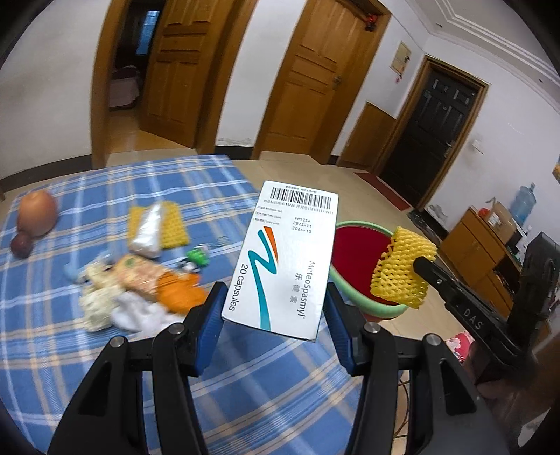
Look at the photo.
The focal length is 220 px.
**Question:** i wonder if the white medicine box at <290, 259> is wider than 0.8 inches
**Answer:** yes

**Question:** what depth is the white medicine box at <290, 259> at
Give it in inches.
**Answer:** 4.4

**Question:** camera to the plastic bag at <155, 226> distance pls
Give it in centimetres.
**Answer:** 23.4

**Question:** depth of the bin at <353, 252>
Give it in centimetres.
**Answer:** 53.7

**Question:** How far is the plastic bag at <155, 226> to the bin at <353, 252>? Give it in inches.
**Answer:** 18.3

